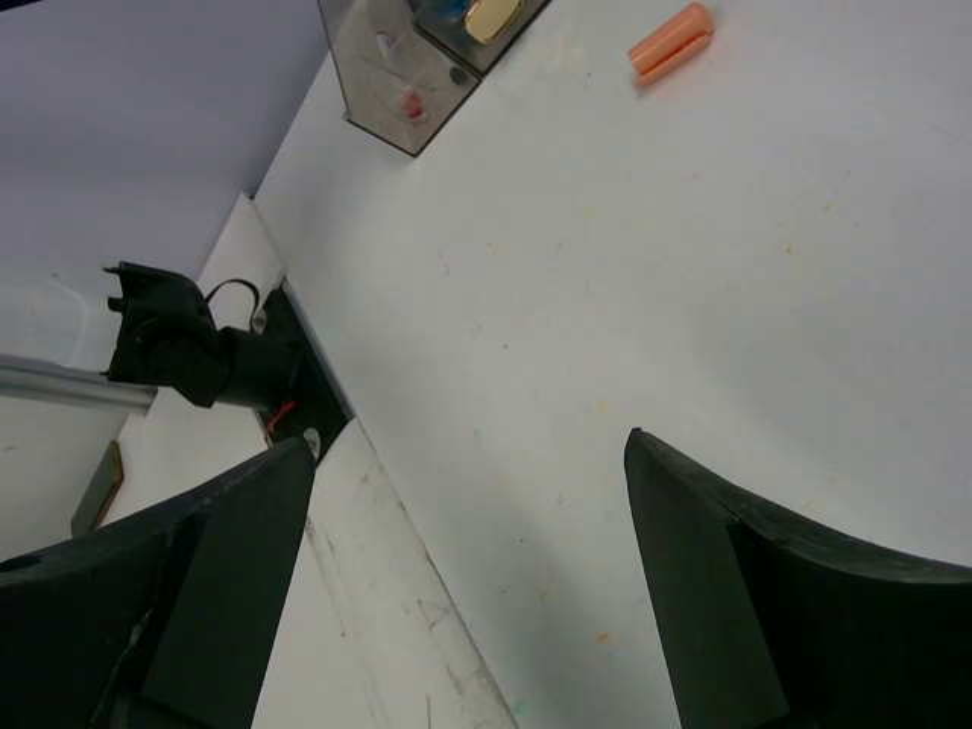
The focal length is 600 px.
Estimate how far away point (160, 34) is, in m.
0.56
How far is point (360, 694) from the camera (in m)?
0.38
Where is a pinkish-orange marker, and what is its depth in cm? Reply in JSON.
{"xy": [684, 37], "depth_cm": 29.1}
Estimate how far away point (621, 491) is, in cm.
28.2
